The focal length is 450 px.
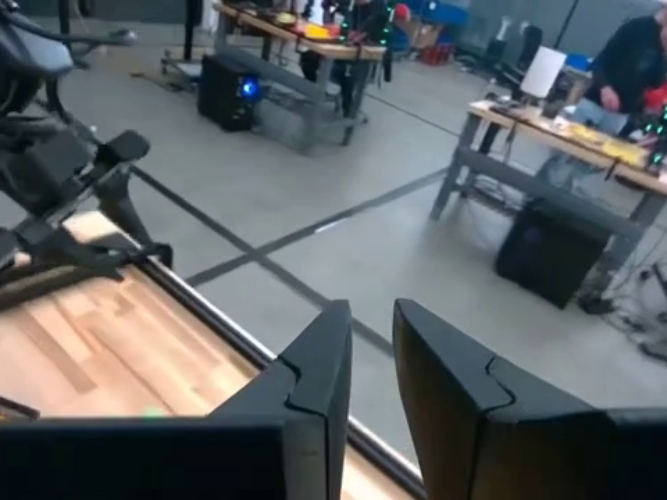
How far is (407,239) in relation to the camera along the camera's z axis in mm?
2899

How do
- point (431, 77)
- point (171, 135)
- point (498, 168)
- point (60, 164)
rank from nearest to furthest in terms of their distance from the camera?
point (60, 164) → point (498, 168) → point (171, 135) → point (431, 77)

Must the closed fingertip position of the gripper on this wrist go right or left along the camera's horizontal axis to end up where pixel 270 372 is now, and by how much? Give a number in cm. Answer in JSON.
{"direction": "left", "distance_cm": 2.1}

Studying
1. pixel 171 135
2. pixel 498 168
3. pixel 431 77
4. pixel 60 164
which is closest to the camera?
pixel 60 164

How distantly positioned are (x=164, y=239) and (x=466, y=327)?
1602 mm

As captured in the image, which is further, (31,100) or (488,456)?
(31,100)

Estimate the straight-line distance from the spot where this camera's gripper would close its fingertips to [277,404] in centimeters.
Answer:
5.1

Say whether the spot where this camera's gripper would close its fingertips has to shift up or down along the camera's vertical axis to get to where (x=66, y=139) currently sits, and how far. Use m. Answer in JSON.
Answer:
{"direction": "up", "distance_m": 0.110}

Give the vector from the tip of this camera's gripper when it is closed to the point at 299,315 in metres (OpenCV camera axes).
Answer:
(-0.168, 0.284, 1.997)

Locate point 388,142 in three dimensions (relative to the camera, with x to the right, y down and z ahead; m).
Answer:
(0.511, -1.004, 4.250)

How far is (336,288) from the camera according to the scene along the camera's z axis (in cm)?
233.6

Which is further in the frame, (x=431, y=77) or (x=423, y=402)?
(x=431, y=77)

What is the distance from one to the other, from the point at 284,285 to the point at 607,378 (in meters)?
1.67

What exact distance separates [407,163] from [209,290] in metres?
2.38

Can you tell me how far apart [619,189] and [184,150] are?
279.7 centimetres

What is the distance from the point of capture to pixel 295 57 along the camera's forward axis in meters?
3.73

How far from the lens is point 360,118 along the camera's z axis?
168.32 inches

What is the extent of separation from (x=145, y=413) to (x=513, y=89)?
2941 mm

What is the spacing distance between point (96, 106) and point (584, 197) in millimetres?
3426

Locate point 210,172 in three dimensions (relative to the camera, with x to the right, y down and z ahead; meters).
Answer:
(-0.810, -0.509, 3.017)

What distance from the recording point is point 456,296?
8.281 feet

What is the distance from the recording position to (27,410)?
50.7 centimetres

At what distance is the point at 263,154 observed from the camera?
3422 mm

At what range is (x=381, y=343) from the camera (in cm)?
208.7

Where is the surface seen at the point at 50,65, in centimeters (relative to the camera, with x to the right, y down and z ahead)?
(-23.1, -15.1, 37.1)

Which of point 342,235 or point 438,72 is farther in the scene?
point 438,72

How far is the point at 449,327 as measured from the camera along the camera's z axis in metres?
0.09
